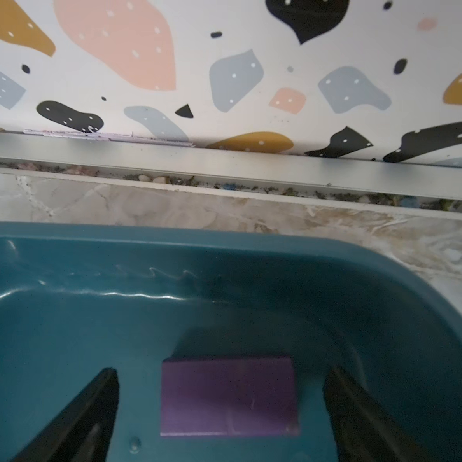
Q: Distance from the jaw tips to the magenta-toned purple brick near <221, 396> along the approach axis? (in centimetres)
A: around 1.2 cm
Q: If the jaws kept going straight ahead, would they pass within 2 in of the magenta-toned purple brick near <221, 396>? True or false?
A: true
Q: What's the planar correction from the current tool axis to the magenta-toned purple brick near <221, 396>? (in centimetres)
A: left 0.1 cm, then down 2.7 cm
